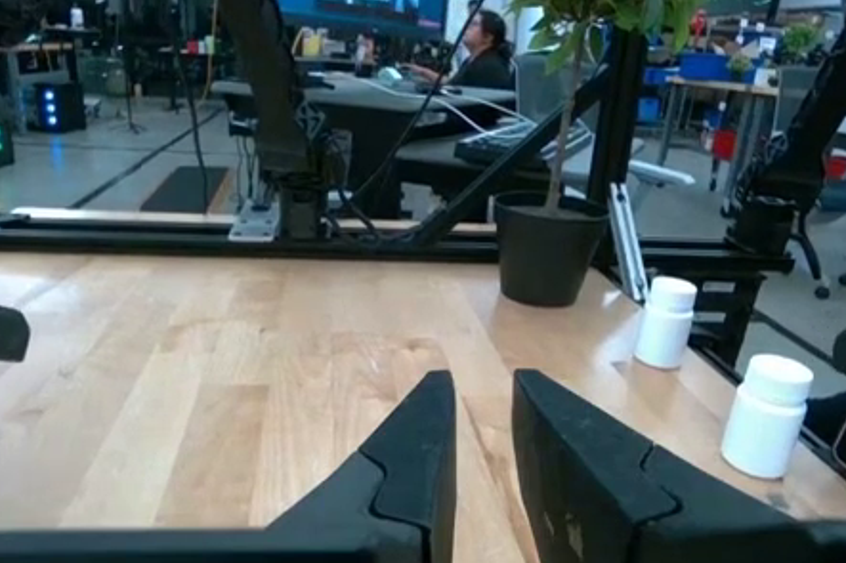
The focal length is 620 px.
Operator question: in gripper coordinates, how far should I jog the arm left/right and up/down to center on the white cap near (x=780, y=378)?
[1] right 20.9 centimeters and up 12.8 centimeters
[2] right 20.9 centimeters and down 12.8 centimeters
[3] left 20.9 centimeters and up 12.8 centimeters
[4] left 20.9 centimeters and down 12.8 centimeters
[2] right 20.9 centimeters and down 12.8 centimeters
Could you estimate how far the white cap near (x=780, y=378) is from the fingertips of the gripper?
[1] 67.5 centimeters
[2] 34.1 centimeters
[2] 34.1 centimeters
